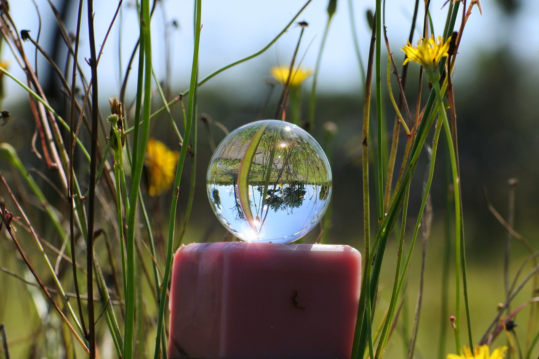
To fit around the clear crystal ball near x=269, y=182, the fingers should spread 6.0 centimetres.
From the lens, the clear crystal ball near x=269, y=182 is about 34.8 centimetres away.
